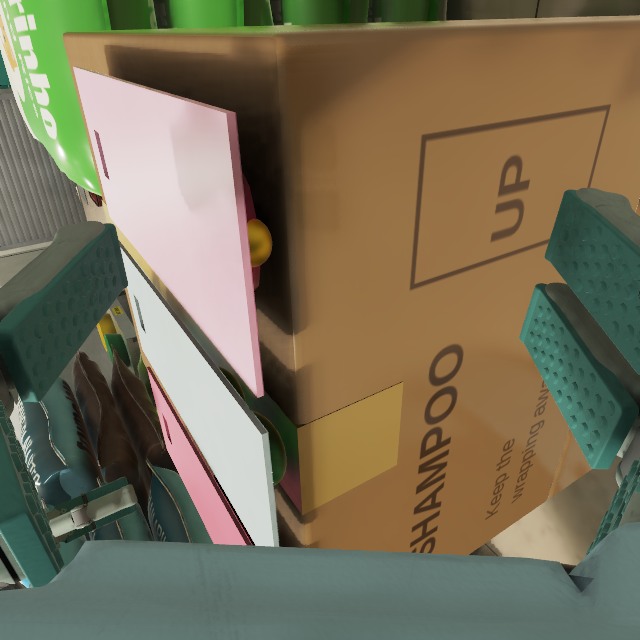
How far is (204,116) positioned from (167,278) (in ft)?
0.332

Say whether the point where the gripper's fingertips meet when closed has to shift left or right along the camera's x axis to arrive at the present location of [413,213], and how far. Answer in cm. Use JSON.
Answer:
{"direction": "right", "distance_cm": 2.9}

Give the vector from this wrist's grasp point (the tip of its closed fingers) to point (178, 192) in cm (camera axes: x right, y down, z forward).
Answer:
(-4.7, -2.8, 3.0)

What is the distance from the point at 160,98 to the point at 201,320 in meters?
0.074

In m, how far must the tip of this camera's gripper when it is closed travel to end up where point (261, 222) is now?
0.031

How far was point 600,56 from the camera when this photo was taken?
18.6cm

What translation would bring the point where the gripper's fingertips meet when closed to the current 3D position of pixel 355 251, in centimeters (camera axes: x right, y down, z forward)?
(0.9, -0.9, 3.3)

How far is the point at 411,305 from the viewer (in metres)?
0.189

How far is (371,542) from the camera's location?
0.249 m

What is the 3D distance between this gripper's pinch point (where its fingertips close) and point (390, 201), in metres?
0.045

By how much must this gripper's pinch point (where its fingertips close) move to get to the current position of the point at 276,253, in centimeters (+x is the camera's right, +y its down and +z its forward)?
(-1.6, -0.8, 2.5)

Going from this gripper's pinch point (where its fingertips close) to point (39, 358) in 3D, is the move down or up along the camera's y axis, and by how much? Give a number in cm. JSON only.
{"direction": "down", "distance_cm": 2.1}

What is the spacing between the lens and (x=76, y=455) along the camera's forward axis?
103.1 cm

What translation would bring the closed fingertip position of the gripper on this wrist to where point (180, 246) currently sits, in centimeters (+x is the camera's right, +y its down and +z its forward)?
(-5.2, -1.3, 4.7)

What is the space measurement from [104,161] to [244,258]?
7.18 inches

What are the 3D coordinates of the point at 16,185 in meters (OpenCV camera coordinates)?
(-3.342, -1.481, 5.521)

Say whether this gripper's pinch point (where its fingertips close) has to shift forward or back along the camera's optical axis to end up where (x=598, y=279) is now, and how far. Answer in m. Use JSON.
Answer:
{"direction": "back", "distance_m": 0.025}

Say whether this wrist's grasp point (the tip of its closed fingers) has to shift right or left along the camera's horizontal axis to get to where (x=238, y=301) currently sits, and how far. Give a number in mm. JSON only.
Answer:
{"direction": "left", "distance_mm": 25}

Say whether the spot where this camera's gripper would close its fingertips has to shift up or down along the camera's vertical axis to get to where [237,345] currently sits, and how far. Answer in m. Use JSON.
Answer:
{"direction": "down", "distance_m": 0.021}

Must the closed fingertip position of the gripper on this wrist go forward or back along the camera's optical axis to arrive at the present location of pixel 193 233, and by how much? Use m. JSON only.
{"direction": "forward", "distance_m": 0.029}
